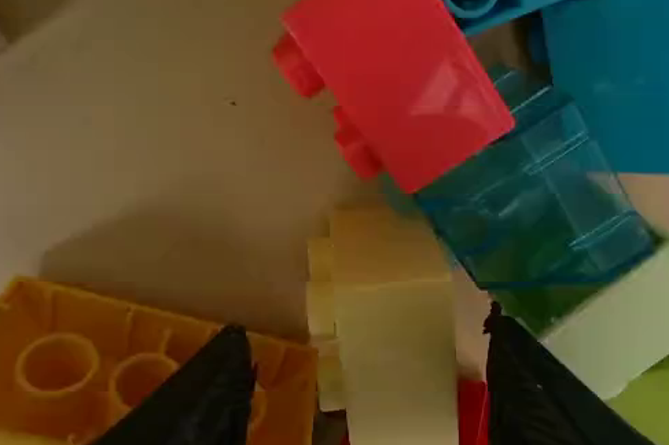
Question: how much left or right till im lined up with the pale block at (399,370)
Answer: right by 0.2 inches

Question: Range to the pale block at (399,370)?
(a) 6.4 inches
(b) 22.0 inches
(c) 11.9 inches
(d) 3.5 inches
Answer: d

Question: Looking through the gripper camera, what's the vertical distance between the gripper's aim line and the green block at (631,320)?
Answer: up by 0.3 inches

Question: What's the approach distance from the fingertips to the orange block at (96,341)?
Answer: 0.4 inches

Question: How much left-right adjustment before the fingers are lined up with the green block at (631,320)?
(a) right by 1.7 inches
(b) left by 1.7 inches
Answer: a

